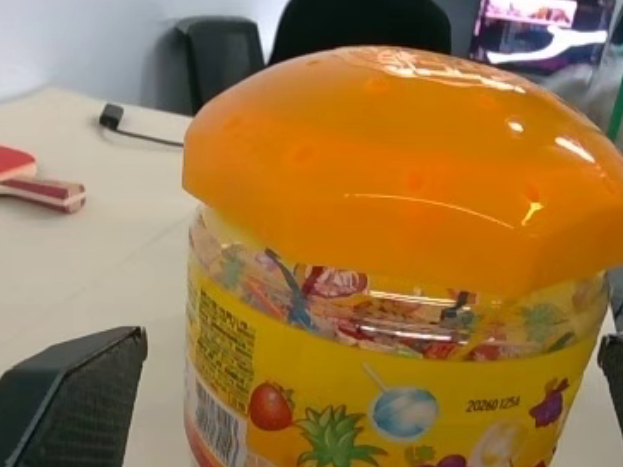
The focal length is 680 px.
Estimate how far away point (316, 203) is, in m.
0.16
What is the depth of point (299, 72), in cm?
19.3
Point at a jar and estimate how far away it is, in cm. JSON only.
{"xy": [411, 225], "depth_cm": 15.2}
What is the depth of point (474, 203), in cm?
15.0
